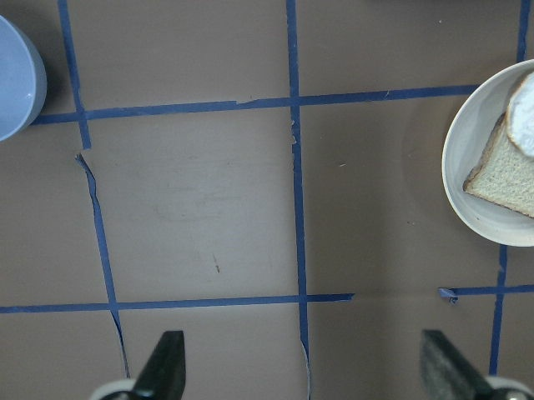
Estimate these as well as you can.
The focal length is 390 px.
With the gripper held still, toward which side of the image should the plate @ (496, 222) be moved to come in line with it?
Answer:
left
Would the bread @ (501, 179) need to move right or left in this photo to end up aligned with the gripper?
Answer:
left
